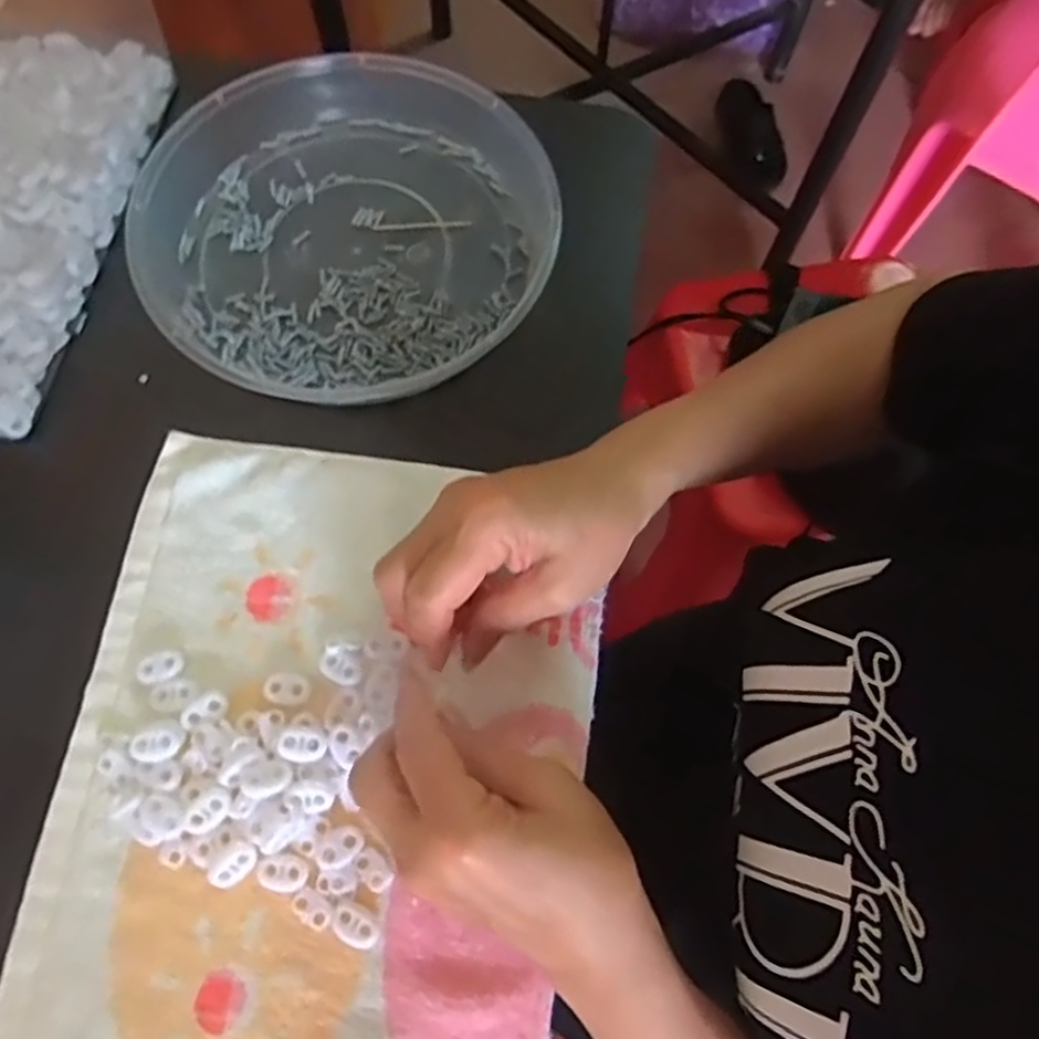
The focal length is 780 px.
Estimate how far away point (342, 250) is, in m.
0.43
